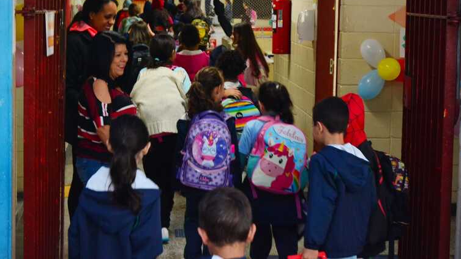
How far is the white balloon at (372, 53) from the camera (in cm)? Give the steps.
Edges: (362, 41), (381, 60)
True span ≈ 23.5 cm
Apparent span = √((381 − 362)² + (60 − 41)²) = 27 px
Focal length ≈ 700 px
Depth = focal length × true span ÷ apparent span = 700 × 23.5 ÷ 27 = 609.3 cm
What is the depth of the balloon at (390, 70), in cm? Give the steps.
Edges: (376, 69), (401, 69)
True span ≈ 21.3 cm
Apparent span = 401 − 376 = 25 px
Depth = focal length × true span ÷ apparent span = 700 × 21.3 ÷ 25 = 596.4 cm
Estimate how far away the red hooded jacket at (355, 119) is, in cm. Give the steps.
Edges: (351, 92), (356, 146)
True span ≈ 31.5 cm
Apparent span = √((356 − 351)² + (146 − 92)²) = 54 px
Depth = focal length × true span ÷ apparent span = 700 × 31.5 ÷ 54 = 408.3 cm
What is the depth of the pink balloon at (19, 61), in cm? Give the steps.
Edges: (19, 41), (18, 87)
True span ≈ 30.9 cm
Apparent span = √((19 − 18)² + (87 − 41)²) = 46 px
Depth = focal length × true span ÷ apparent span = 700 × 30.9 ÷ 46 = 470.2 cm
